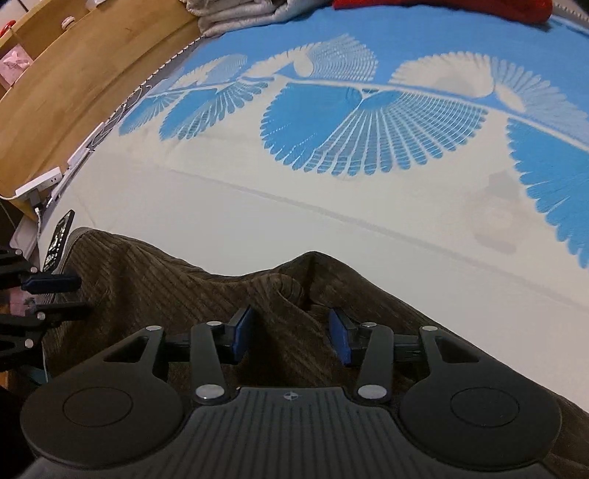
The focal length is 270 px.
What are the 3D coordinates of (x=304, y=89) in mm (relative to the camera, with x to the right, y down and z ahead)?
(17, -223, 343)

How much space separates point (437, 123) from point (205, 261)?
0.901 ft

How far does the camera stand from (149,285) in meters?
0.187

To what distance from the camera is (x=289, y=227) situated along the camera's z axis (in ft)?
0.792

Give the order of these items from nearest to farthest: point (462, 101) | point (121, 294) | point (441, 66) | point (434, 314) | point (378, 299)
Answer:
point (378, 299) < point (434, 314) < point (121, 294) < point (462, 101) < point (441, 66)

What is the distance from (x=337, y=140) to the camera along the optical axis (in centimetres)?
27.2

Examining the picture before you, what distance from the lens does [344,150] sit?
0.859ft

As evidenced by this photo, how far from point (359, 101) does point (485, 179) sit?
6.91 inches

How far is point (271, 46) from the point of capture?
1.618 feet

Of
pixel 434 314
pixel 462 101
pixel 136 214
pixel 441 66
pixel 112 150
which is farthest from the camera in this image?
pixel 112 150

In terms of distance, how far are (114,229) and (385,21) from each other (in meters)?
0.635

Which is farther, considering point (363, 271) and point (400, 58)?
point (400, 58)

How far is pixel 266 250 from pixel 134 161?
39.1cm

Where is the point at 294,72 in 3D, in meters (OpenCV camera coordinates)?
(0.002, -0.281, 0.380)

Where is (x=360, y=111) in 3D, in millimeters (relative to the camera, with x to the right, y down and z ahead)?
(77, -156, 282)

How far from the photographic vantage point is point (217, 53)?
0.615 metres

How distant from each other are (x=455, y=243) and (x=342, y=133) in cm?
16.6

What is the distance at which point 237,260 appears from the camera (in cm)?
24.5

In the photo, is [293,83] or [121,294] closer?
[121,294]

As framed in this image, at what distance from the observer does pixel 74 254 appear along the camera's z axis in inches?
8.61

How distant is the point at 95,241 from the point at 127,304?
0.266 feet

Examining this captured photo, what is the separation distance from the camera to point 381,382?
0.198ft

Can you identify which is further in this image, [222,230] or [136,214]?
[136,214]
